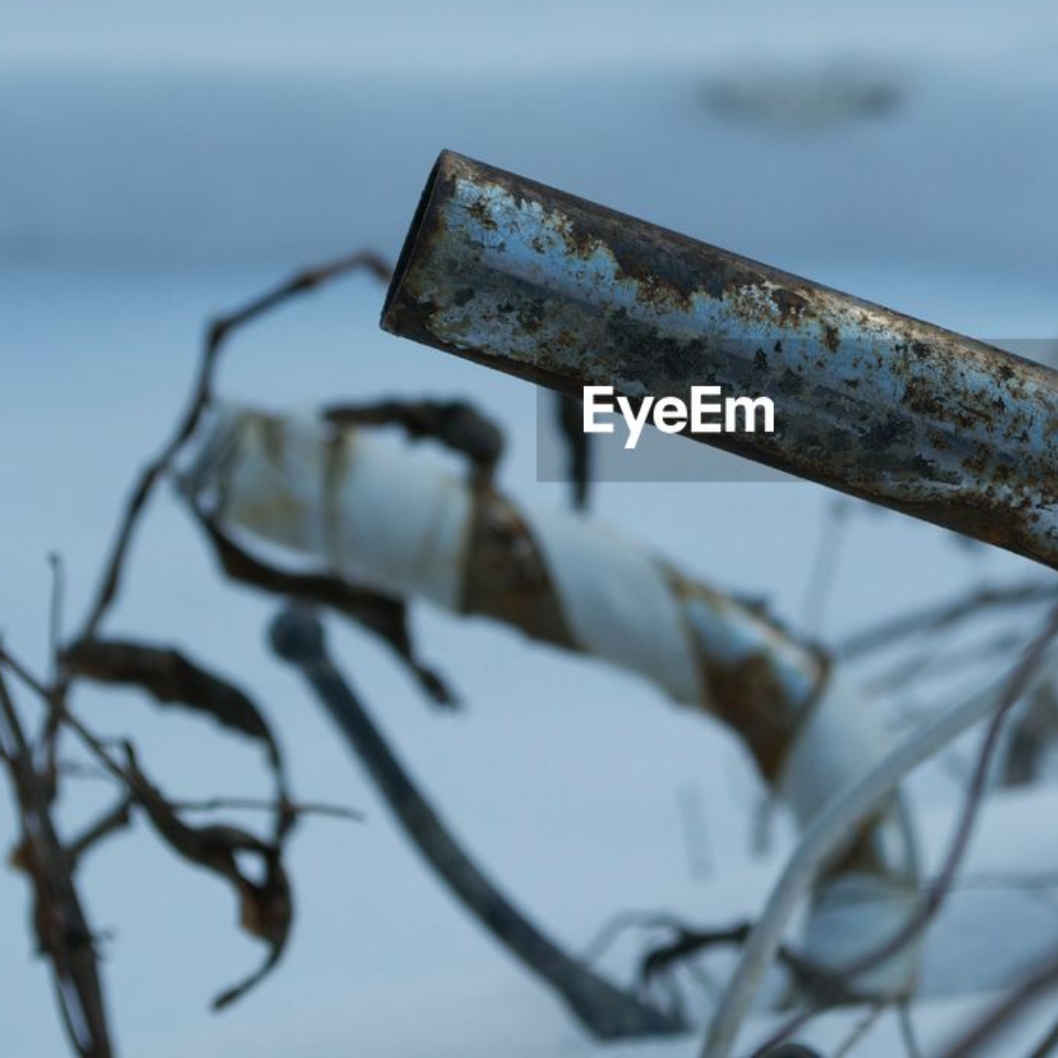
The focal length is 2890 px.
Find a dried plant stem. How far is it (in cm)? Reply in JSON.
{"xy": [172, 455], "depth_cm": 46.3}
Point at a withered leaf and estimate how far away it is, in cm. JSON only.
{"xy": [225, 862], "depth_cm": 42.0}
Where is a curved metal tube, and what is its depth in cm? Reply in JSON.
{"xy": [1045, 511], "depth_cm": 29.9}
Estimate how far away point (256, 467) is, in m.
0.566
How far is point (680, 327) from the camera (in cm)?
28.8
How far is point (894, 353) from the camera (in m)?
0.293
